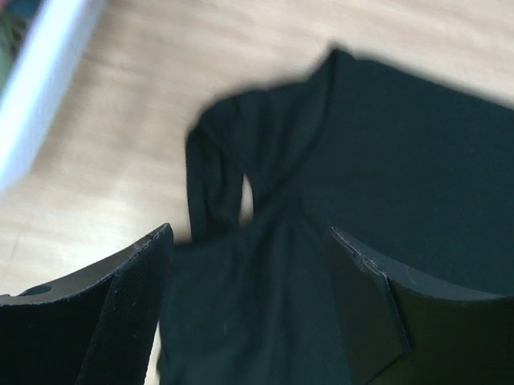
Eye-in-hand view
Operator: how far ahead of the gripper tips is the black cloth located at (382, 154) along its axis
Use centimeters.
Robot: Only counting the approach direction, the black cloth located at (382, 154) is forward of the fingertip plane by 12.0 centimeters.
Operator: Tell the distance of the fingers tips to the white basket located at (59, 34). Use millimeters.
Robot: The straight-line distance between the gripper tips and the white basket located at (59, 34) is 133 millimeters.
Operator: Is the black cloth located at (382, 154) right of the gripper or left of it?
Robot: Relative to my fingers, the black cloth located at (382, 154) is on my right.
